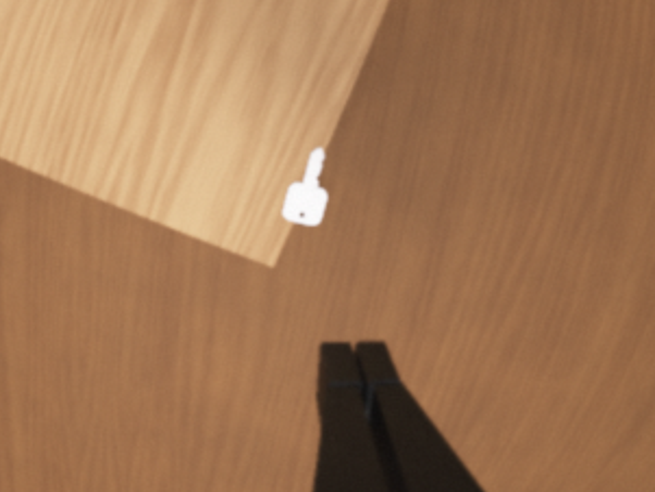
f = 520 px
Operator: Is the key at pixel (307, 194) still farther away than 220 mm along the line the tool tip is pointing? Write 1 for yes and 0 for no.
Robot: 0
